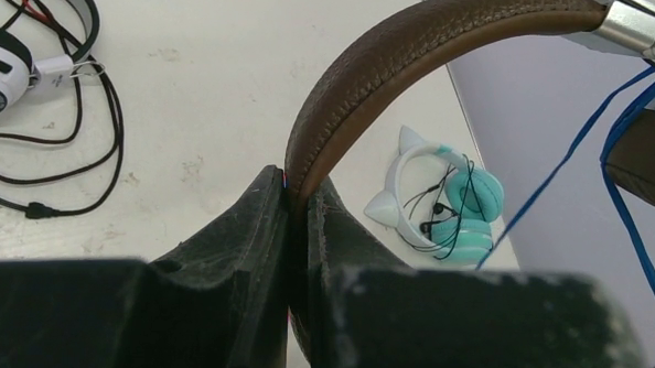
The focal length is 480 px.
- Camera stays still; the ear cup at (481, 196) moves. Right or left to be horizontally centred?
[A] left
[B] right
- A
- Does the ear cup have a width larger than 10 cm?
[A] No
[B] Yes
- A
